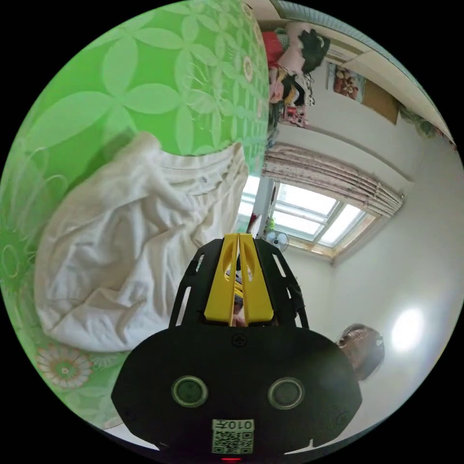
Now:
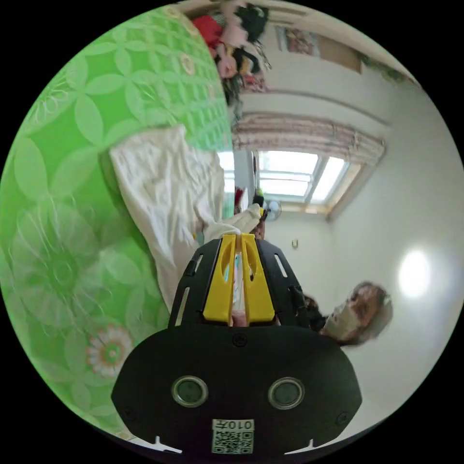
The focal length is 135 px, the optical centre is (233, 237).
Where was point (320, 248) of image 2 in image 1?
[317, 291]
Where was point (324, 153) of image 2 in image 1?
[343, 198]
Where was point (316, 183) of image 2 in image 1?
[328, 225]
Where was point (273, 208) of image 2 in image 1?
[281, 240]
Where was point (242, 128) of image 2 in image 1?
[272, 156]
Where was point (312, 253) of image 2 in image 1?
[309, 294]
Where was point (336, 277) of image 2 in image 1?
[328, 322]
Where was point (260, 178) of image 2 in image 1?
[275, 209]
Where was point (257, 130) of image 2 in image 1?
[285, 162]
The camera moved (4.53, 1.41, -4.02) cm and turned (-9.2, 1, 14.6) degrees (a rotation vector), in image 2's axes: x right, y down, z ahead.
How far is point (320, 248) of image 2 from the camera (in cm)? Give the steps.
Match in image 1: (317, 291)
Lens distortion: too large to triangulate
Depth by eye ~ 286.8 cm
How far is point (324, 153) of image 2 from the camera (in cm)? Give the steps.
Match in image 1: (343, 198)
Lens distortion: too large to triangulate
Depth by eye ~ 146.0 cm
